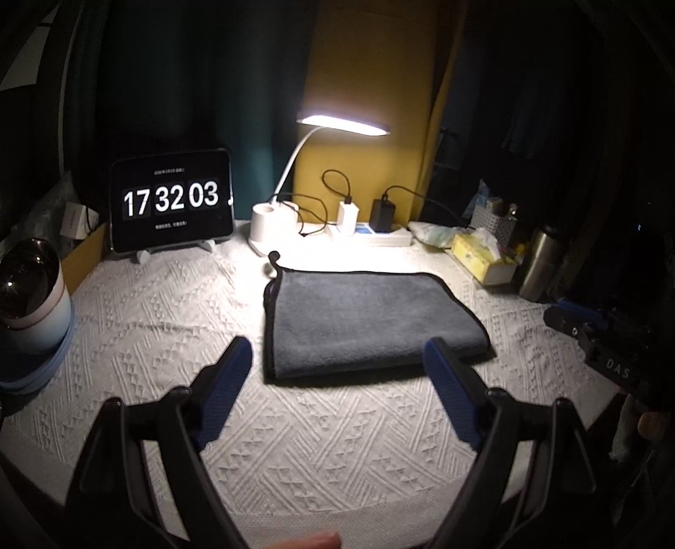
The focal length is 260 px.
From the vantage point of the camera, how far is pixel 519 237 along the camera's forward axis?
24.84 inches

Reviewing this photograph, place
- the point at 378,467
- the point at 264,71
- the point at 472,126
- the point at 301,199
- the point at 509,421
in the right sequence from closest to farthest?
the point at 509,421 → the point at 378,467 → the point at 264,71 → the point at 301,199 → the point at 472,126

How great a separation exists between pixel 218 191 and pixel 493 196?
0.66 meters

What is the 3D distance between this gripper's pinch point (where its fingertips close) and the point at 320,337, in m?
0.18

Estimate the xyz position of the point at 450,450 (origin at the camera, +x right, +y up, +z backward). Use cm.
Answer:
(11.8, -18.3, -20.2)

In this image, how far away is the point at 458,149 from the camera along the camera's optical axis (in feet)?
2.92

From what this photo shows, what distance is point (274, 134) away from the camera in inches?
18.22

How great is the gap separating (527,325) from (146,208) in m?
0.74

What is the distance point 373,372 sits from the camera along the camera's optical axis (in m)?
0.28

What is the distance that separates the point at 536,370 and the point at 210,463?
1.451 feet

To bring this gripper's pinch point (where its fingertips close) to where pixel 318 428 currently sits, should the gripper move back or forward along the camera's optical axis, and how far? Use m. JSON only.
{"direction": "forward", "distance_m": 0.086}

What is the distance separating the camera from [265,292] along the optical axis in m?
0.37

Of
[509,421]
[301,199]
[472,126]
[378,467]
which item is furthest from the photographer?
[472,126]

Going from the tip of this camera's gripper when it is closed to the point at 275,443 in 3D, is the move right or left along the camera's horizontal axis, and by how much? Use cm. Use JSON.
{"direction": "left", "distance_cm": 5.5}

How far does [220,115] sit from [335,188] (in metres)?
0.30

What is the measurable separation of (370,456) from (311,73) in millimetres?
594

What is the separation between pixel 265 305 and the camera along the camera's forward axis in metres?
0.35

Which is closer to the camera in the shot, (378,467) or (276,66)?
(378,467)

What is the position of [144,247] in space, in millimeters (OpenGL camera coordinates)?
(-354, 47, -380)

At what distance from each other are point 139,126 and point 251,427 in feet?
1.88

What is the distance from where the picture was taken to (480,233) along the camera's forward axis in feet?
1.60

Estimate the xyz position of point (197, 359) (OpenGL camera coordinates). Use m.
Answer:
(-0.157, -0.098, -0.253)

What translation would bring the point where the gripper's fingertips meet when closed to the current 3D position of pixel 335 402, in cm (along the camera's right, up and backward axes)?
(-0.1, -9.9, -11.6)

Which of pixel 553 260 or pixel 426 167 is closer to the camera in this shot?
pixel 553 260

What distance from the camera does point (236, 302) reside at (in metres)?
0.34

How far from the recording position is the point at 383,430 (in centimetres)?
22.1

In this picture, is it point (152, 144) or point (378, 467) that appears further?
point (152, 144)
